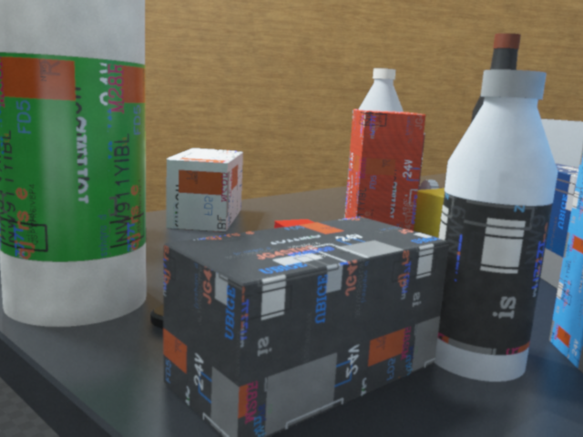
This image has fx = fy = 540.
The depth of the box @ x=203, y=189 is 21.6 inches.
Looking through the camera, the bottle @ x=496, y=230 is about 10.4 inches away.
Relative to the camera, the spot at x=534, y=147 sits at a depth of 10.3 inches.
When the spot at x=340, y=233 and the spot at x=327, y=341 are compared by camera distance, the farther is the spot at x=340, y=233.
